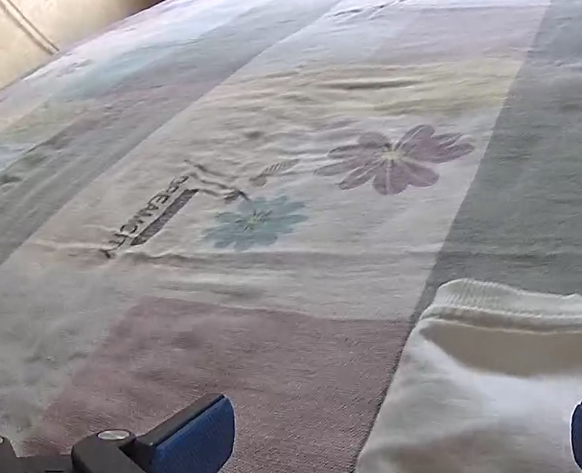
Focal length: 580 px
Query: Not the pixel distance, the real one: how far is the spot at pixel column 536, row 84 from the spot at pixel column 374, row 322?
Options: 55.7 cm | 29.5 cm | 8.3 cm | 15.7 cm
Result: 29.5 cm
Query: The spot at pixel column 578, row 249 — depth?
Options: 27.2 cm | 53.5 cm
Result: 27.2 cm
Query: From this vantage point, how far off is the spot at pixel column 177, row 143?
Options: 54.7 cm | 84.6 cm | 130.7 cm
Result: 54.7 cm
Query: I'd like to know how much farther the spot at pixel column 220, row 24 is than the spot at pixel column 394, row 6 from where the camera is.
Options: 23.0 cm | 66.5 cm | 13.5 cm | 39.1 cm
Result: 23.0 cm
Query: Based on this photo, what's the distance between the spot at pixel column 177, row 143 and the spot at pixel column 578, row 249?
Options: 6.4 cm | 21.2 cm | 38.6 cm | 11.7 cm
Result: 38.6 cm
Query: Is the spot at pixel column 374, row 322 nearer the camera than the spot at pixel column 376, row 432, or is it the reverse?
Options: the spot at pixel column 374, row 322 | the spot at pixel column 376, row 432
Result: the spot at pixel column 376, row 432
